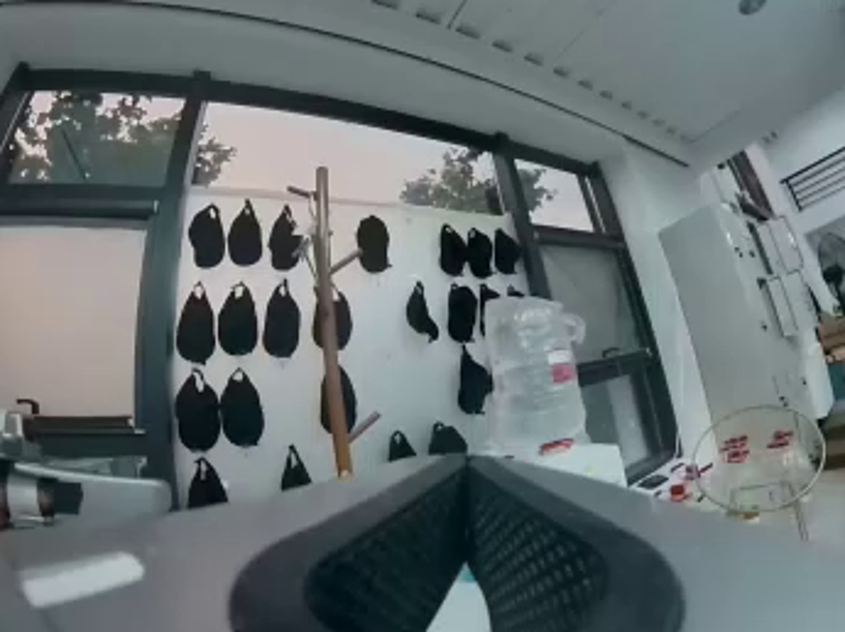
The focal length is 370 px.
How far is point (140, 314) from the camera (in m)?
0.988
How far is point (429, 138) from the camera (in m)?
2.033
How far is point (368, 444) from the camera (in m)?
1.310
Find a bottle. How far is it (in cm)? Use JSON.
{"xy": [532, 358], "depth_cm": 106.3}
